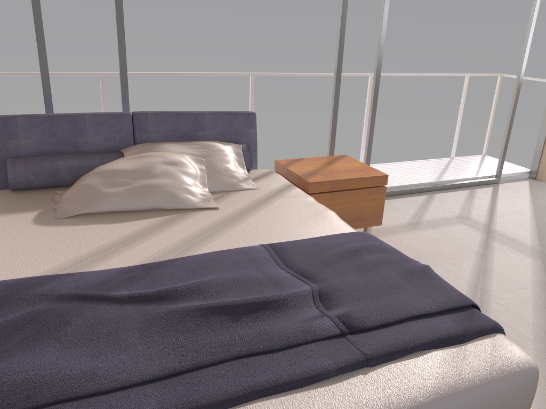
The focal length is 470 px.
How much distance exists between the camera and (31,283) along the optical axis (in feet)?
5.62

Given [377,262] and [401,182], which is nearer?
[377,262]

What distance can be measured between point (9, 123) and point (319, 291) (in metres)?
2.10

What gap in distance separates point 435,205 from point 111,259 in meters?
3.29

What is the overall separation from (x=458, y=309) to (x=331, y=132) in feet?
8.44

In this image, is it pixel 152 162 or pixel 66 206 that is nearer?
pixel 66 206

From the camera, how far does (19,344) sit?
4.59 ft

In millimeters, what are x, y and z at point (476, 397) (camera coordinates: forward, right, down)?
(1363, 588, 557)

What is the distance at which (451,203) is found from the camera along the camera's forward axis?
450 cm

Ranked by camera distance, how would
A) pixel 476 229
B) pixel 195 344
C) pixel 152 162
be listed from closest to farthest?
pixel 195 344 → pixel 152 162 → pixel 476 229

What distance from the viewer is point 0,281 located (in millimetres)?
1742

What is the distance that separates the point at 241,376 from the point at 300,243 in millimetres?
911

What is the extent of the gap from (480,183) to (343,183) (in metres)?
2.55

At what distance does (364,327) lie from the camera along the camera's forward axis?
5.08ft

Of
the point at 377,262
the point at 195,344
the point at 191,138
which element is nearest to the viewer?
the point at 195,344

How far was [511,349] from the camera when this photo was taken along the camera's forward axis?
5.02 feet

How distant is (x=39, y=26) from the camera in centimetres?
296

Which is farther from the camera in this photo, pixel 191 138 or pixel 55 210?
pixel 191 138

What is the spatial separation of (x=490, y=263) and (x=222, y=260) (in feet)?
7.36

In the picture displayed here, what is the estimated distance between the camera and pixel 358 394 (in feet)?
4.28

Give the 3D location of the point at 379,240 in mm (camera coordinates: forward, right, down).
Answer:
(2239, 504, 170)

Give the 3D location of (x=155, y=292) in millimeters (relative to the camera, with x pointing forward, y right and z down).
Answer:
(1632, -404, 305)

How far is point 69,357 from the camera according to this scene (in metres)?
1.34
